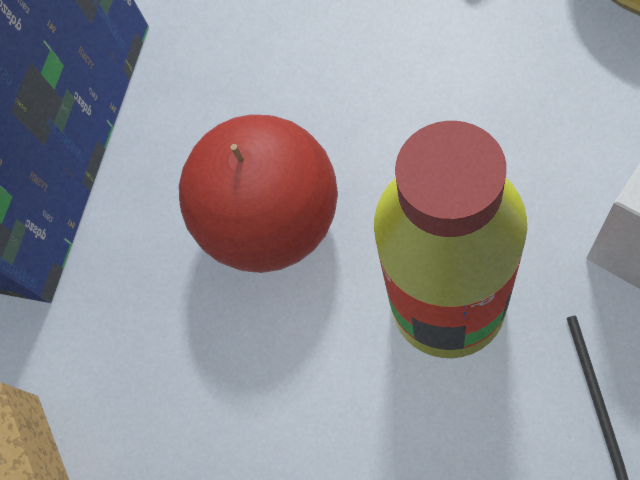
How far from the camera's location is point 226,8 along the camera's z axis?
0.394 m

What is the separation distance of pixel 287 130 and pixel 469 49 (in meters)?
0.118

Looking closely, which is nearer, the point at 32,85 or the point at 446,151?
the point at 446,151

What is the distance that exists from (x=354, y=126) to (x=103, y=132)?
123mm

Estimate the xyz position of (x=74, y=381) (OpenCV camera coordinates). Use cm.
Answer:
(-10.8, 6.2, 32.9)

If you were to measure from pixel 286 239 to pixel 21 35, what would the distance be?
133 mm

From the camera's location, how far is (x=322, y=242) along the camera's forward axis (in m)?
0.336

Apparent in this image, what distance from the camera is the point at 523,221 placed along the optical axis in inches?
9.10

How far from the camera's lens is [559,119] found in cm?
34.1

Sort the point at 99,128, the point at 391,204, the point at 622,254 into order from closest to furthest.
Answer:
the point at 391,204 < the point at 622,254 < the point at 99,128

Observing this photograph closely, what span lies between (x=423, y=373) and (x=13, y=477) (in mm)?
165

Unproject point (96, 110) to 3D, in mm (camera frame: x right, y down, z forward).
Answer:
(-107, -62, 358)

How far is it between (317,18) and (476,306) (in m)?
0.201

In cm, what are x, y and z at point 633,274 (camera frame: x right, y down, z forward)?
(12.5, 1.4, 29.9)

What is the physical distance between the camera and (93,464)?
1.031 feet

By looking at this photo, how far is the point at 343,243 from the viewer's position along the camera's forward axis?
0.334 meters

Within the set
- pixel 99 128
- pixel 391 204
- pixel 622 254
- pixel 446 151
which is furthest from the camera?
pixel 99 128

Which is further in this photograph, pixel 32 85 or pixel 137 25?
pixel 137 25

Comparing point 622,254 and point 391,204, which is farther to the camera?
point 622,254

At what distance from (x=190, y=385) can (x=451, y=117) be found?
17.0 centimetres

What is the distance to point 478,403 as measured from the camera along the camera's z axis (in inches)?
11.79

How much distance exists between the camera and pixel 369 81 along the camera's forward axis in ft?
1.194

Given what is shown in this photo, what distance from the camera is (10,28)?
0.949ft
